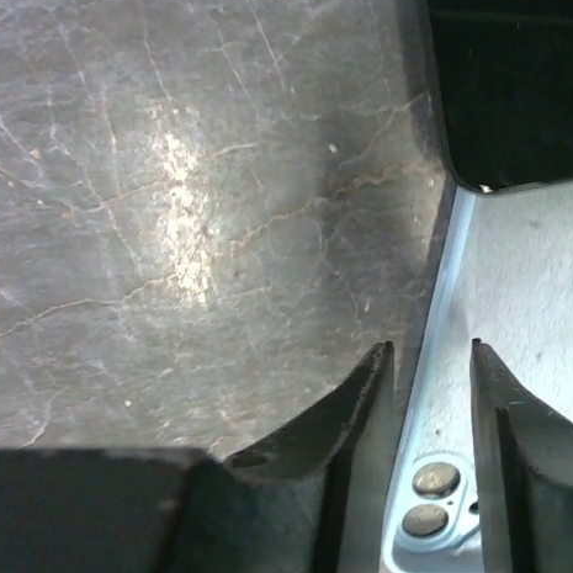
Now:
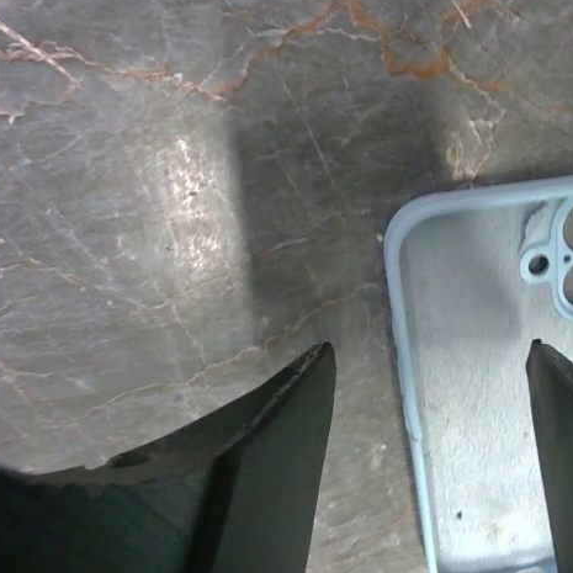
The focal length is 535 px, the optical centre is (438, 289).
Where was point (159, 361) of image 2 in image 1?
[93, 273]
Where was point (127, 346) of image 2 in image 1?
[58, 254]
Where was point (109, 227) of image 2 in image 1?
[41, 116]
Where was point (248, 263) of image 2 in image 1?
[192, 166]
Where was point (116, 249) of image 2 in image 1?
[48, 141]
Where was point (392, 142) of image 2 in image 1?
[345, 42]
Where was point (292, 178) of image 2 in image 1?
[240, 74]
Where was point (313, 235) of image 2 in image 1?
[261, 141]
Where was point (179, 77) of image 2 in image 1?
out of view
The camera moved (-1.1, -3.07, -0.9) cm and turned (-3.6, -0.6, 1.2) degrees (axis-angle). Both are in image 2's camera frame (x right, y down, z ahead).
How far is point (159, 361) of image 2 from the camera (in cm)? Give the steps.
Same point in image 1: (93, 273)
Lens distortion: small
Without the rotation = (93, 273) rotated by (3.6, 0.6, -1.2) degrees = (99, 247)
Disparity in y = 247 - 361 = -114 px
Pixels from centre = 247 - 289 = -42 px
Depth = (focal length * move down - pixels from centre * move ahead) / disparity = (535 * (-3.07) - (-42) * (-0.9)) / (-114) = (-1642.45 - 37.8) / (-114) = -1680.25 / (-114) = 14.7 cm
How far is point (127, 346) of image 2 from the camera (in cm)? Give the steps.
Same point in image 1: (58, 254)
Lens distortion: small
Without the rotation = (58, 254) rotated by (3.6, 0.6, -1.2) degrees = (63, 228)
Disparity in y = 228 - 346 = -118 px
Pixels from centre = 228 - 289 = -61 px
Depth = (focal length * move down - pixels from centre * move ahead) / disparity = (535 * (-3.07) - (-61) * (-0.9)) / (-118) = (-1642.45 - 54.9) / (-118) = -1697.35 / (-118) = 14.4 cm
